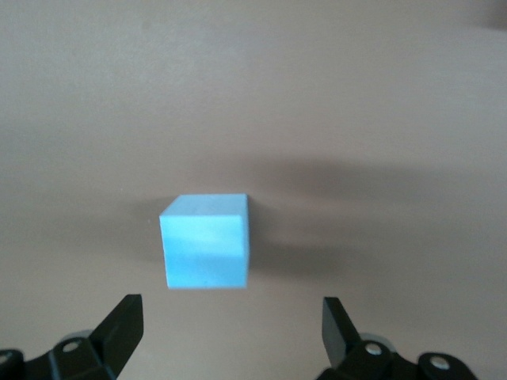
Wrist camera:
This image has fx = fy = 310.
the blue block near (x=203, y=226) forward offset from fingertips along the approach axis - 5.6 centimetres.
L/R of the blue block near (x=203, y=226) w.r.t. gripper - Left.
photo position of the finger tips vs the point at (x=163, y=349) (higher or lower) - Higher.
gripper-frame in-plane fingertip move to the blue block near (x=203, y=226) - 2.5 centimetres to the left, 2.9 centimetres up.
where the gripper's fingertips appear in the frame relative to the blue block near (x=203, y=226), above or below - Below.
